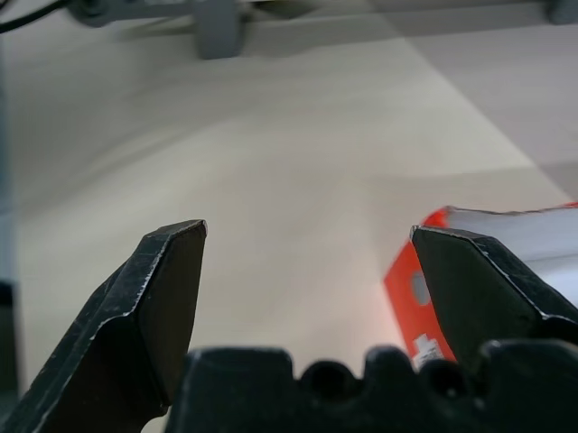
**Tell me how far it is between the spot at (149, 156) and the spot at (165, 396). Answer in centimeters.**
21.8

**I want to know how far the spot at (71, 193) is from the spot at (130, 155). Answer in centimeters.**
4.7

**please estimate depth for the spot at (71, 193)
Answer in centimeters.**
23.0

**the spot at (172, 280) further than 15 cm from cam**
no

